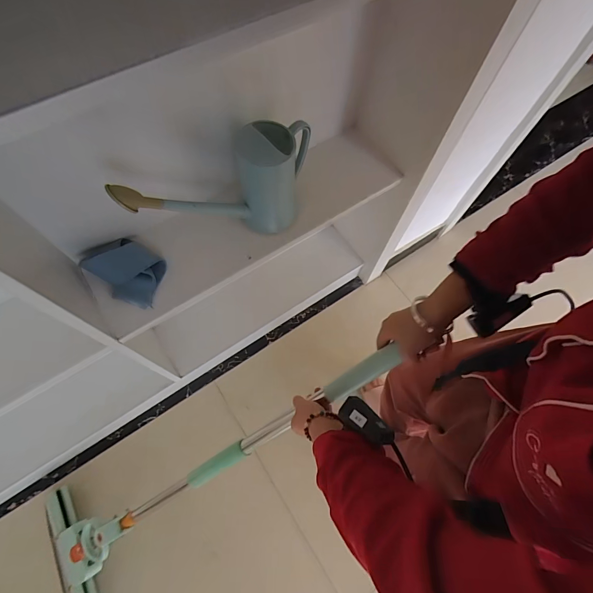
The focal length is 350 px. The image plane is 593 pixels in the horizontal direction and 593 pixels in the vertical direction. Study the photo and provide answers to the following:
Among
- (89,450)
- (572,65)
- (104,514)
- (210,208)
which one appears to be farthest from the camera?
(89,450)

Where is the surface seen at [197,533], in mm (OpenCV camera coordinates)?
(-299, 714, 1042)

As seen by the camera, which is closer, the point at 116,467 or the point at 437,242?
the point at 116,467

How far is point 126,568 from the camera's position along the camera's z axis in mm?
980

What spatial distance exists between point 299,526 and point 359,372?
2.768 feet

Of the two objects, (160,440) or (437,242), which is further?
(437,242)

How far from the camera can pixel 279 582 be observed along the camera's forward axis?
1022 millimetres

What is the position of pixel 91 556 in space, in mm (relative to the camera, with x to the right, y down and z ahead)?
(-531, 674, 898)

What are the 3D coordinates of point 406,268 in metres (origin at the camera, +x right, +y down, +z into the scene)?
(0.472, -0.118, 1.486)

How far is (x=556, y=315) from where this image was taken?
487mm

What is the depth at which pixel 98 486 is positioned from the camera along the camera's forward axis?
1072mm

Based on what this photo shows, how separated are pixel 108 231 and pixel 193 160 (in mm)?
236

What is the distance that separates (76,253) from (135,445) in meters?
0.728

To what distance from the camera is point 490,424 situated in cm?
37.9

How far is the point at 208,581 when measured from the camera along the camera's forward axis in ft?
3.311

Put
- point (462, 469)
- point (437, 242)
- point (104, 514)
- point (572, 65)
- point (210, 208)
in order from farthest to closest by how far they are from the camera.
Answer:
1. point (437, 242)
2. point (104, 514)
3. point (572, 65)
4. point (210, 208)
5. point (462, 469)

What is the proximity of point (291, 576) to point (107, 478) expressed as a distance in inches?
25.18

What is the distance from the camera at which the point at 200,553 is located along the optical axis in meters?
1.029

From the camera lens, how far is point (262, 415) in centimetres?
126.8

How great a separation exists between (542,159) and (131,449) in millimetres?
2273

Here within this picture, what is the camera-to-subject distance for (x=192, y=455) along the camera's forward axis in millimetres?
1168

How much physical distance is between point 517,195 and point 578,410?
5.721 feet

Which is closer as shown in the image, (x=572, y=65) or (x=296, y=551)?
(x=572, y=65)
